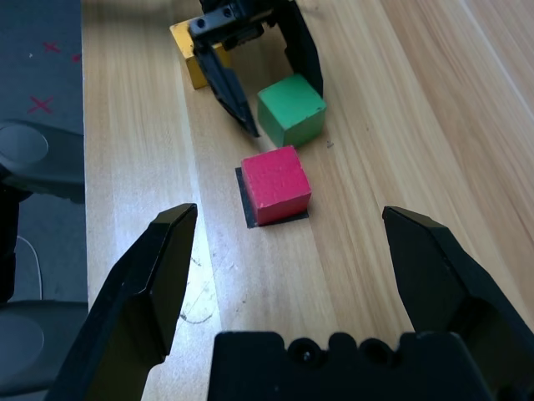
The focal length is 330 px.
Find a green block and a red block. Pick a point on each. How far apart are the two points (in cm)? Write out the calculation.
Green block: at (292, 109), depth ≈ 26.0 cm
Red block: at (277, 184), depth ≈ 23.3 cm
Offset in the image plane ≈ 6.2 cm
Depth offset = 26.0 - 23.3 = 2.7 cm
Straight-line distance = sqrt(offset in the image plane^2 + depth offset^2) = sqrt(6.2^2 + 2.7^2) = 6.8 cm
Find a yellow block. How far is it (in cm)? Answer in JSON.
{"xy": [178, 29], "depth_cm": 28.5}
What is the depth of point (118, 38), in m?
0.333
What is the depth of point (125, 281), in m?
0.081
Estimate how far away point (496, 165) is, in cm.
28.5
